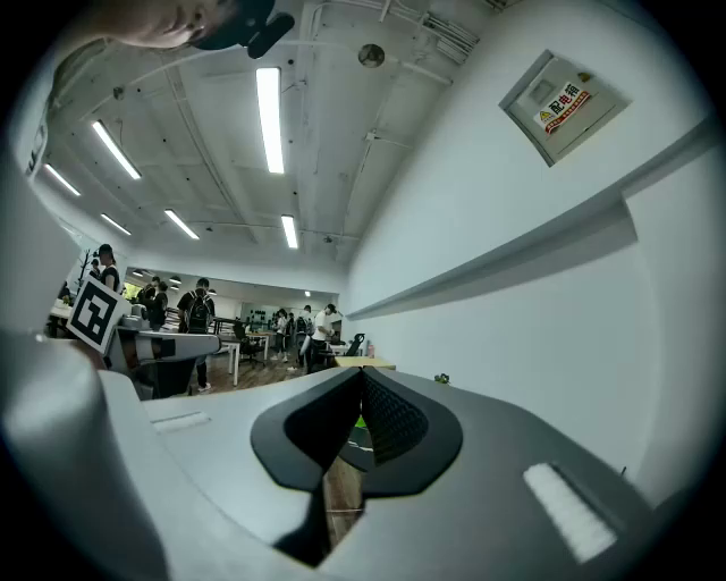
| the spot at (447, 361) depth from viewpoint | 1.07 m |
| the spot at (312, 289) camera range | 4.67 m |
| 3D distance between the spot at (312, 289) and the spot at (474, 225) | 4.41 m |
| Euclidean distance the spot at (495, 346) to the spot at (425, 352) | 0.66 m |
